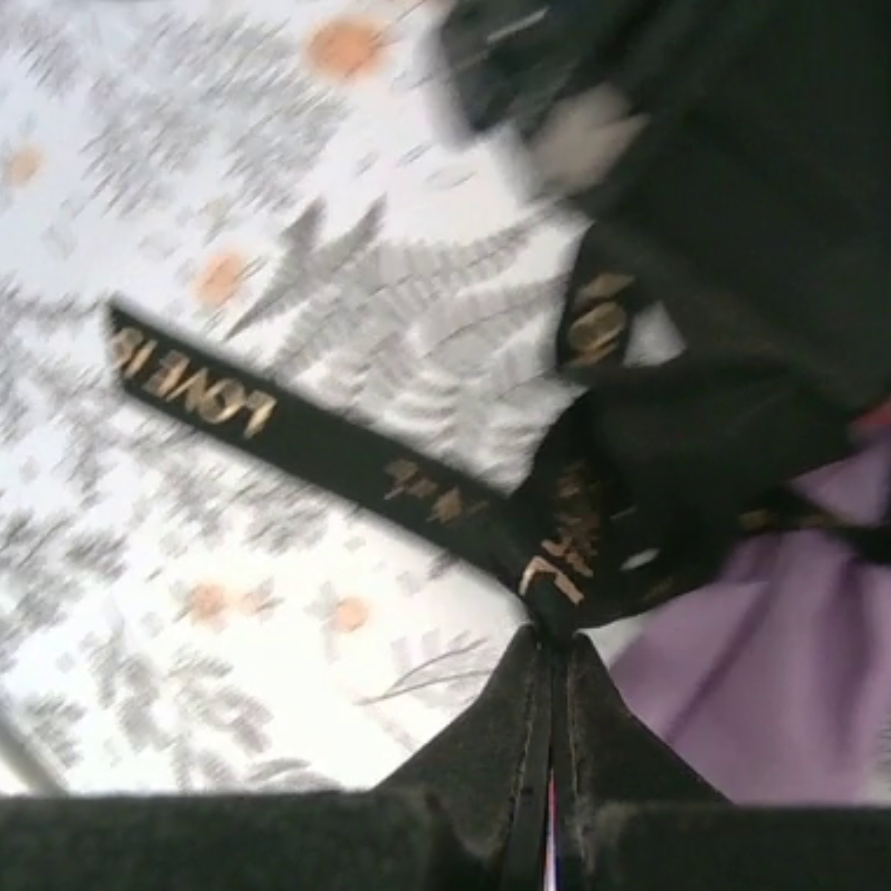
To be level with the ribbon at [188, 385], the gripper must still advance 5 inches.
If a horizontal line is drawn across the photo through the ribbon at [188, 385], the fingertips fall below it.
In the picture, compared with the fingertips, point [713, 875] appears lower.
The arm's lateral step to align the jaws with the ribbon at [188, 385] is 4 inches to the left.
